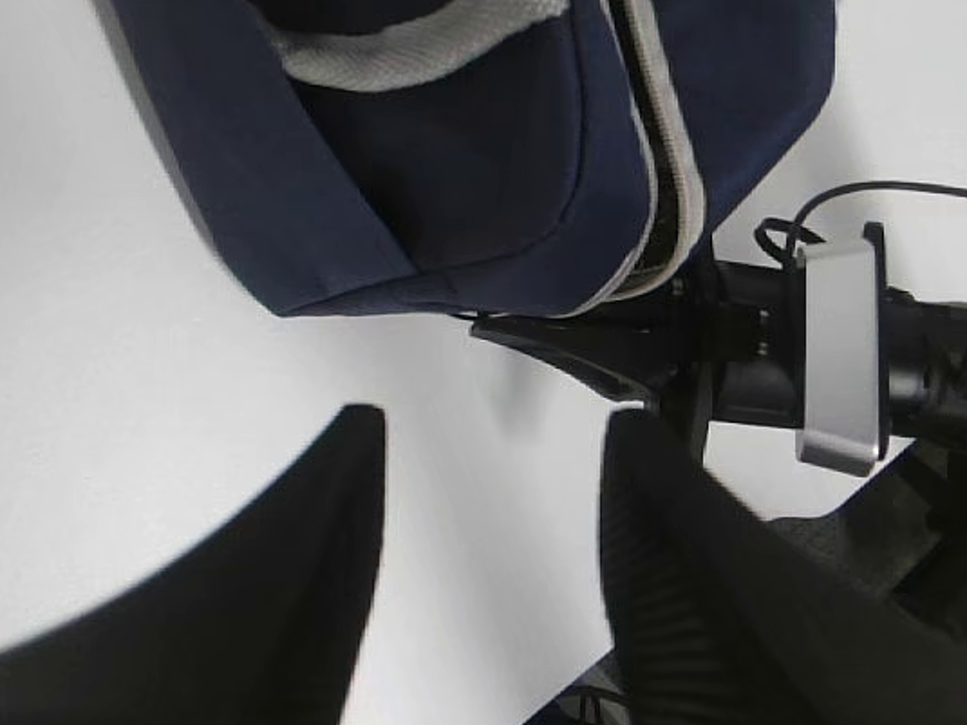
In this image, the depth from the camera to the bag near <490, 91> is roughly 19 centimetres.
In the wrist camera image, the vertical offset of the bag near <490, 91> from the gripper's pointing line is 4 centimetres up.
